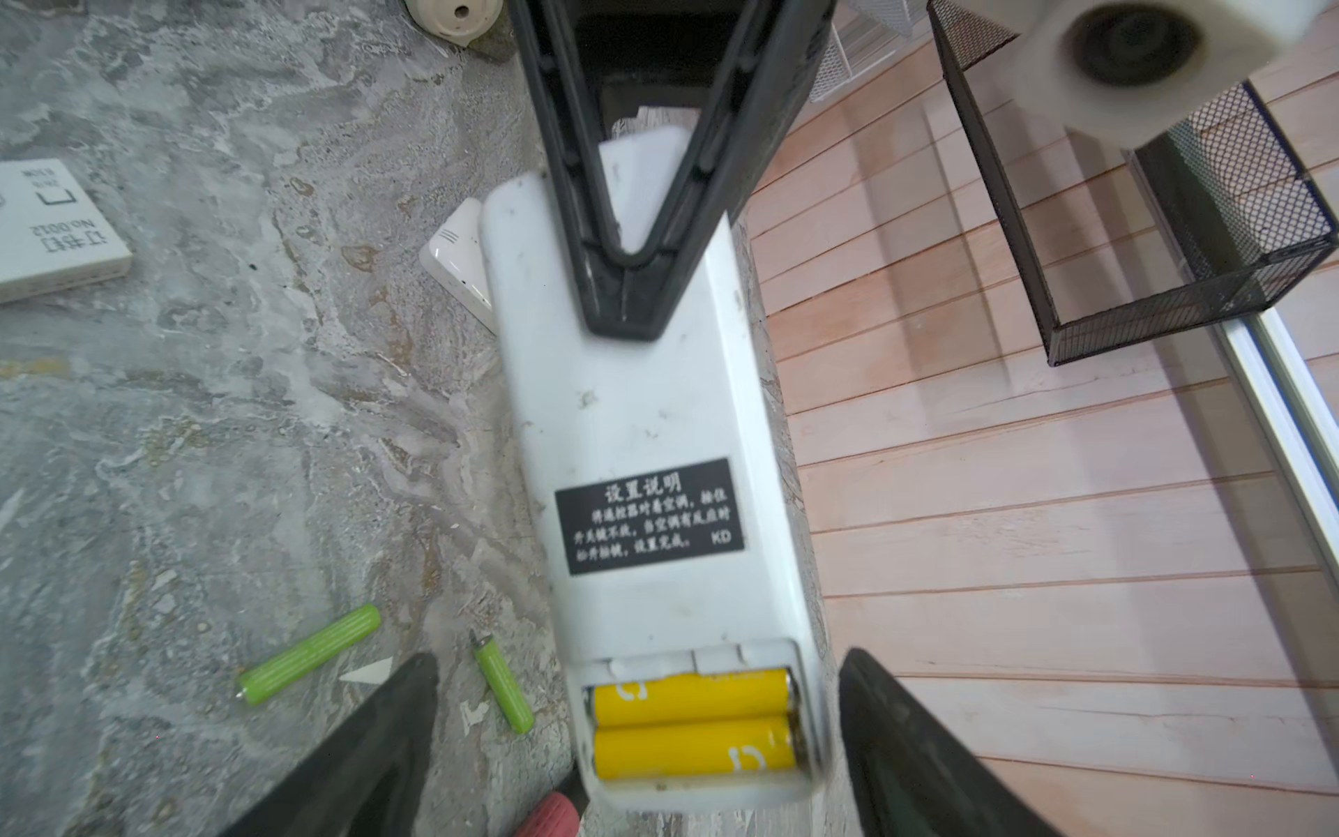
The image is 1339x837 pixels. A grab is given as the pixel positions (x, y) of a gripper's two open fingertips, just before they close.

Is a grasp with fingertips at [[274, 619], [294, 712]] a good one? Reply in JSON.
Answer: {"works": true}

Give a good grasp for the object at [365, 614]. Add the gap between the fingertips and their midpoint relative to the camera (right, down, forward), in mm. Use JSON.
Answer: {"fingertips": [[292, 605], [327, 695]], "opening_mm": 33, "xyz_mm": [-115, 80, 165]}

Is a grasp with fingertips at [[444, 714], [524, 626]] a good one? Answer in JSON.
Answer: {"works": true}

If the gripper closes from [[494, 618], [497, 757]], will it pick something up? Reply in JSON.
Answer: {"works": false, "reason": "slips"}

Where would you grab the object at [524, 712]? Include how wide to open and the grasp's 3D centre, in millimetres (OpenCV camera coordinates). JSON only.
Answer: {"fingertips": [[469, 715], [521, 659]], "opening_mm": 31, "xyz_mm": [-63, 118, 214]}

